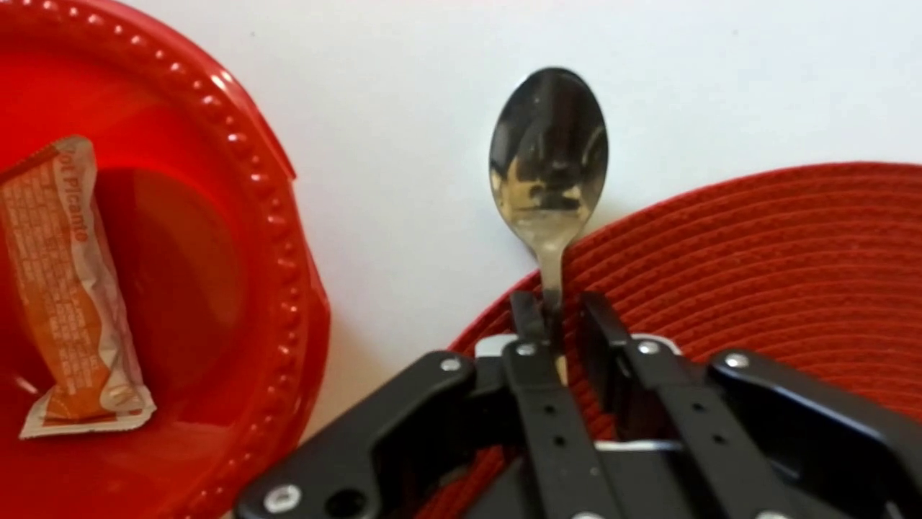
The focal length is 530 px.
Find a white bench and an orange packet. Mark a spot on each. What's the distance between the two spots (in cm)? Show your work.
White bench: pixel (404, 144), depth ≈ 17.2 cm
Orange packet: pixel (68, 288), depth ≈ 16.0 cm
Offset across the image ≈ 11.0 cm
Depth offset = 17.2 - 16.0 = 1.2 cm
Total distance = √(offset across the image² + depth offset²) = √(11.0² + 1.2²) = 11.1 cm
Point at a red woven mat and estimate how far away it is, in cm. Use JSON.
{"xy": [777, 274], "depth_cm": 17.3}
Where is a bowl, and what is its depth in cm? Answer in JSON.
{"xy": [277, 241], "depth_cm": 12.7}
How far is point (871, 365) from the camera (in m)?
0.17
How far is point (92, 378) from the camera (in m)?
0.16
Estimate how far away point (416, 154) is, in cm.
17.2
